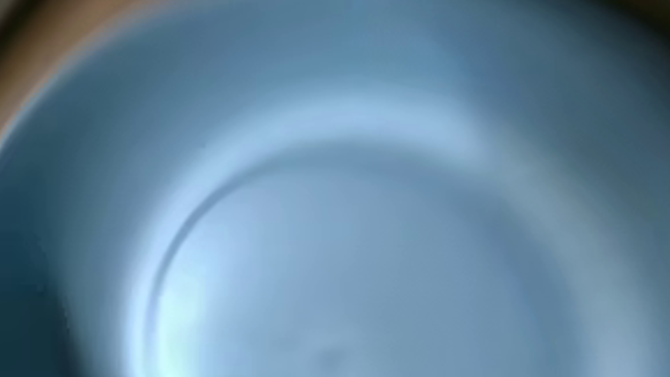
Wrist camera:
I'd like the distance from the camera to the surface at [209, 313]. Roughly 225 mm.
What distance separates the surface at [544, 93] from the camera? It's about 206 mm away.
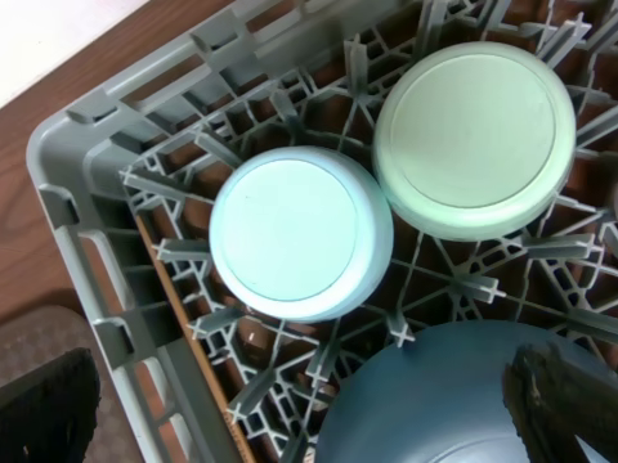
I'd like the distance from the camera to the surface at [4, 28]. Roughly 363 mm.
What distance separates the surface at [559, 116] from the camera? It's about 210 mm away.
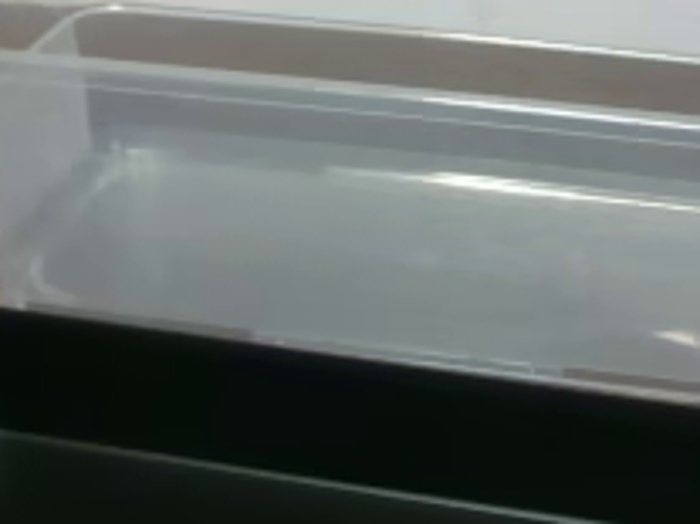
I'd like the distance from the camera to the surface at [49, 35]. Roughly 413 mm.
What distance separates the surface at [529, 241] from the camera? It's about 338 mm away.
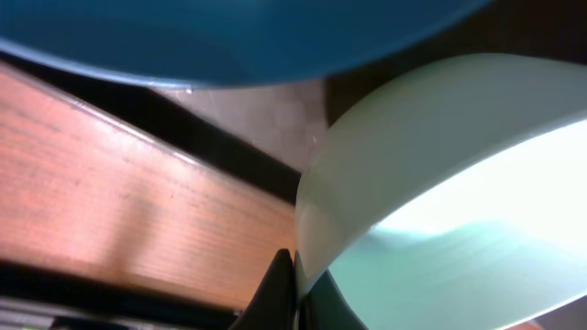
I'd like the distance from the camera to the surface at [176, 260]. Roughly 189 mm.
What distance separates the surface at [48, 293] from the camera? It's about 187 mm away.
